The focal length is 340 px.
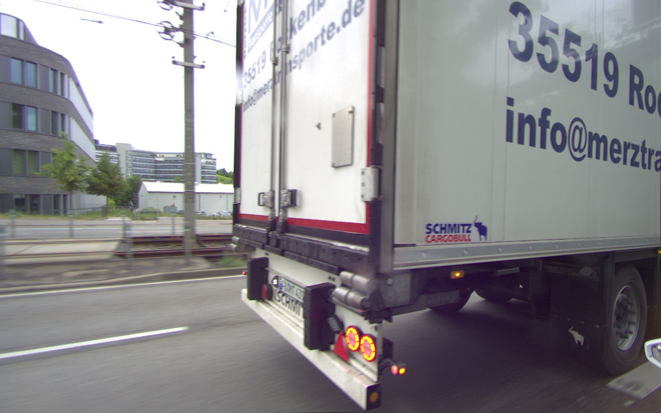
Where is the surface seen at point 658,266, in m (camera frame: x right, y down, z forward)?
(3.69, 0.63, 3.84)

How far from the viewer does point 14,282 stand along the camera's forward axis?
20.1 ft

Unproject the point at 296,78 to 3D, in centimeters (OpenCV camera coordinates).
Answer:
(-15, -50, 136)

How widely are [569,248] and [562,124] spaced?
859 mm

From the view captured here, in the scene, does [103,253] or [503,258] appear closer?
[503,258]

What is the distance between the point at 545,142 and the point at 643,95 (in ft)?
5.76

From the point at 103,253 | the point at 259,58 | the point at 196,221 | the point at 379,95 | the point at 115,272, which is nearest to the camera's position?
the point at 196,221

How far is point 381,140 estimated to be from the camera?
5.00 ft

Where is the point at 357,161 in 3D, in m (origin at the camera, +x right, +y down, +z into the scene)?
(0.10, -0.19, 1.40)

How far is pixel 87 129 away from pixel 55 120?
18.7m

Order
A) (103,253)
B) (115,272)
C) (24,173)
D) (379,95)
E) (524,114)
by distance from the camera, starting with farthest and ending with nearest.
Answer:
1. (24,173)
2. (103,253)
3. (115,272)
4. (524,114)
5. (379,95)

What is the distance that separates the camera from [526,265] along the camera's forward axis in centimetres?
216

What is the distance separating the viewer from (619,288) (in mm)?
3138

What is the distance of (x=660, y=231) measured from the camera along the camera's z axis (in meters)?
3.39

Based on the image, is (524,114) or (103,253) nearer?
(524,114)

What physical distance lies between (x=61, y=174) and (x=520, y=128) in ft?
94.2

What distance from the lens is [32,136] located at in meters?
29.3

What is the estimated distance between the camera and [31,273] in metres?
6.49

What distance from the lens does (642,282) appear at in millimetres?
3516

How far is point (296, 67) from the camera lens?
1.23m

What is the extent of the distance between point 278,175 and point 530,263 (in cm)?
185

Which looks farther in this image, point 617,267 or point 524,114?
point 617,267

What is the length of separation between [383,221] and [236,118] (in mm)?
802
